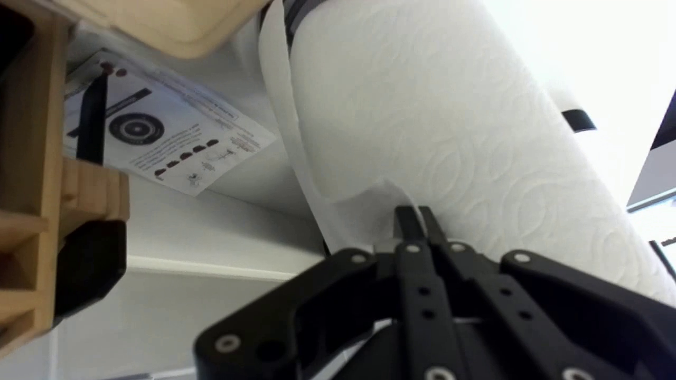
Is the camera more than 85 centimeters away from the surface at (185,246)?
Nope
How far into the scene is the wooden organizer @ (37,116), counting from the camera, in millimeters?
220 millimeters
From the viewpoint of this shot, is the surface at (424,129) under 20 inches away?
Yep
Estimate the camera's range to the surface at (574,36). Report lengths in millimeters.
418 millimeters
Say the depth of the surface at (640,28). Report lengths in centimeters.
43.7 centimeters
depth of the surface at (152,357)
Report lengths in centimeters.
34.5 centimeters
